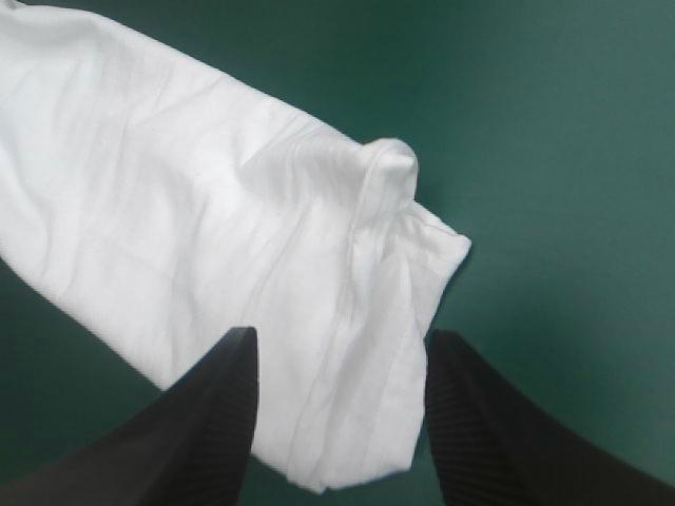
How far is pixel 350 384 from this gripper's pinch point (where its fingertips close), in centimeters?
12.9

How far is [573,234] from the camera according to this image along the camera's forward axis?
0.22 metres

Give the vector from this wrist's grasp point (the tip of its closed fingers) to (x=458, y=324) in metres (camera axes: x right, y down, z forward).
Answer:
(0.053, 0.011, 0.111)

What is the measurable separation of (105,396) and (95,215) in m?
0.11

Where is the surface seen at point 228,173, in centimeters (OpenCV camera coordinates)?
(-5.9, -3.0, 28.4)

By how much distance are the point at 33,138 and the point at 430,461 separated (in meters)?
0.31

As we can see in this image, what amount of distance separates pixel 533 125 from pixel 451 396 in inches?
6.54

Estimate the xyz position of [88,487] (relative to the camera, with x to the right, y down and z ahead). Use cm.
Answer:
(-2.9, 3.0, 6.1)

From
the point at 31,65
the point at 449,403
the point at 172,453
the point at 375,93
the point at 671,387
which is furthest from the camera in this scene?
the point at 31,65

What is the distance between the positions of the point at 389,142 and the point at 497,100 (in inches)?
2.06

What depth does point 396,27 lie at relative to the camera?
0.26 m

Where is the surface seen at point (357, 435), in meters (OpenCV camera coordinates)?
(0.009, 0.096, 0.242)

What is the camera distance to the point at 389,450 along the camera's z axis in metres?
0.23

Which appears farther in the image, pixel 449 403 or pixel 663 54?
pixel 663 54

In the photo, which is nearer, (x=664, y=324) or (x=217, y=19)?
(x=664, y=324)

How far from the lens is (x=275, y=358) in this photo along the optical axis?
25.7cm

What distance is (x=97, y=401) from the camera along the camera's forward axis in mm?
300

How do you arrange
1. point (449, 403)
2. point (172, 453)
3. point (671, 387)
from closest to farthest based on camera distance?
point (172, 453), point (449, 403), point (671, 387)

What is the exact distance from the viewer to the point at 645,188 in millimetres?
213

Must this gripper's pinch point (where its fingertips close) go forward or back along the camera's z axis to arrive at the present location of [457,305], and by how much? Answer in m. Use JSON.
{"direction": "forward", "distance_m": 0.112}

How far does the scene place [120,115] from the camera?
1.042ft

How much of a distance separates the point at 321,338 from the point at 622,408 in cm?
12.9

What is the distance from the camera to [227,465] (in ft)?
0.31

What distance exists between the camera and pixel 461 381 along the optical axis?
0.09 metres

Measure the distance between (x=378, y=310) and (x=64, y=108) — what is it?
24.3cm

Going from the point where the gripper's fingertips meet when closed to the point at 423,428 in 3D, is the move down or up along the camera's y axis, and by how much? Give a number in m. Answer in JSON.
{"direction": "down", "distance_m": 0.057}

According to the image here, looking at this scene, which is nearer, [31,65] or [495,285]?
[495,285]
